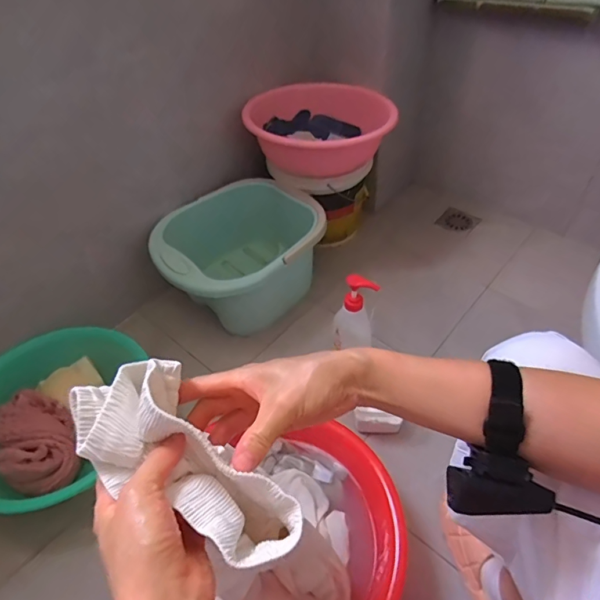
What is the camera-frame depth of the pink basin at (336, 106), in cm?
109.9
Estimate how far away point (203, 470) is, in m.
0.295
